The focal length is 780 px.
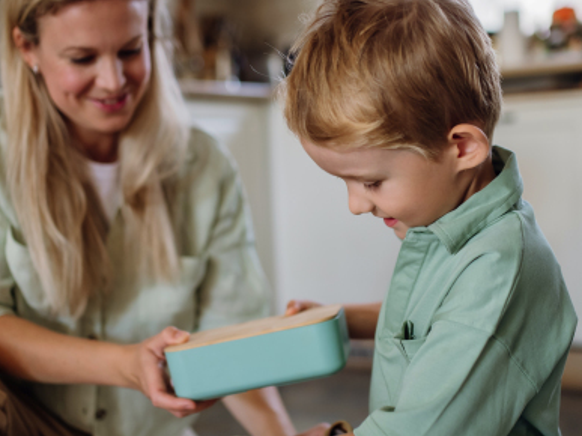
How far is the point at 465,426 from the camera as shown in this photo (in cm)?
66

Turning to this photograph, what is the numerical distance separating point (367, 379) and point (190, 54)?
1471mm

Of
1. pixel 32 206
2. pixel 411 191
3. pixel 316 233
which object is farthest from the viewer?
pixel 316 233

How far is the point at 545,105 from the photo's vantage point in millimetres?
2554

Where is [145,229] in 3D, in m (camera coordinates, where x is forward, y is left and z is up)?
(1.16, 0.22, -0.02)

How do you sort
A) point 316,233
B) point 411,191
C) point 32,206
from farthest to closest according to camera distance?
point 316,233 → point 32,206 → point 411,191

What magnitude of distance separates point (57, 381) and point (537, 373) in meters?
0.62

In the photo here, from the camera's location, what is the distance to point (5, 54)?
1137mm

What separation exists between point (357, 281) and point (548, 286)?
2.16 metres

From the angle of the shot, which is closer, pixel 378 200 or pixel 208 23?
pixel 378 200

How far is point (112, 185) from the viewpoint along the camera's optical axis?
122 cm

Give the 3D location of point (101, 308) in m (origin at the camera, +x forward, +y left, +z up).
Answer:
(1.17, 0.28, -0.14)

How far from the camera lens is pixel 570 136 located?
2.52 metres

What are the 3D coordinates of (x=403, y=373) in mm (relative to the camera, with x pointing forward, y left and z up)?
(762, -110, -152)

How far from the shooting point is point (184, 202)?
4.09 feet

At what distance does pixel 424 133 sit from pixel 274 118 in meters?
2.29

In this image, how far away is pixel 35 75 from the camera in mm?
1162

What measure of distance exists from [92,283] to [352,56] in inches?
23.7

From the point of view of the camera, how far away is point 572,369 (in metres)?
2.36

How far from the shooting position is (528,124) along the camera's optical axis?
2.58 m

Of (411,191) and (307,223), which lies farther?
(307,223)

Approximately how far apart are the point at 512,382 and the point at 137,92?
2.37 ft

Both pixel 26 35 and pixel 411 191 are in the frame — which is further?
pixel 26 35
